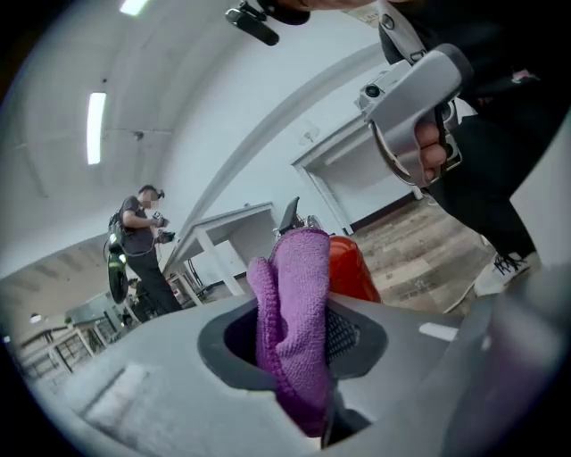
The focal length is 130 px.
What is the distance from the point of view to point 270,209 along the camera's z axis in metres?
1.60

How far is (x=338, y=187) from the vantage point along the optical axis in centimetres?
122.1

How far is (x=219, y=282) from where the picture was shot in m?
2.59

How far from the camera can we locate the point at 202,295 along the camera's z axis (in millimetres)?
2262

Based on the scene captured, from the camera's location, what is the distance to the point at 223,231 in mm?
1232

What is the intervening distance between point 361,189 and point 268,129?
1.17 m

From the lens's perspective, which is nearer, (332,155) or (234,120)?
(332,155)

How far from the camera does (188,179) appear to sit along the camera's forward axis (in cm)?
189.7

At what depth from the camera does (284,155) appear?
1.35 metres

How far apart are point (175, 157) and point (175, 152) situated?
0.10 meters

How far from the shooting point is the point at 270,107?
1.12 metres

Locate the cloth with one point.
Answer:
(298, 303)

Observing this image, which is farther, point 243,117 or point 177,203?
point 177,203

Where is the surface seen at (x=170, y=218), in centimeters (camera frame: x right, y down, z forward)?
(-267.1, -17.5, 252.5)

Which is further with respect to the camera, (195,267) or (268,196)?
(195,267)

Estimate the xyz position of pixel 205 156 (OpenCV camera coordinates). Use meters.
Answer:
(-1.160, -0.981, 1.619)

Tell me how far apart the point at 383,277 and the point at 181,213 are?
3.12 m

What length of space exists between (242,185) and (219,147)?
0.59 metres
